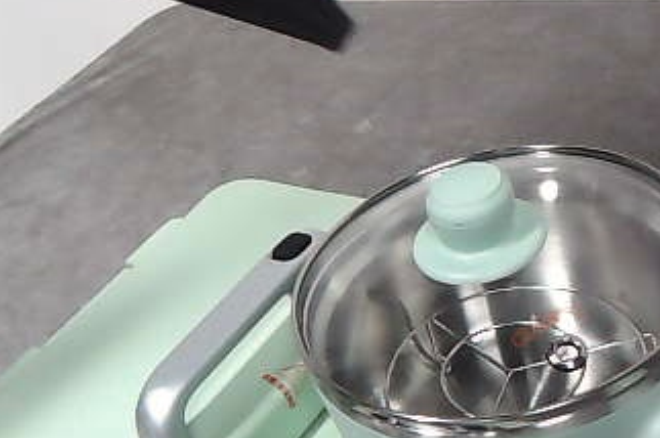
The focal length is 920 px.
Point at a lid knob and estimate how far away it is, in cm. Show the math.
Position in the image: (480, 236)
Edges: (425, 224), (544, 224)
Size in the image = 544 − 425 = 119 px
Real size ≈ 4.3 cm
Distance = focal length × real size / size in the image = 920 × 4.3 / 119 = 33.2 cm
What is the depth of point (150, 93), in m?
0.95
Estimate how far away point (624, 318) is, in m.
0.36
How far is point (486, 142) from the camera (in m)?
0.68
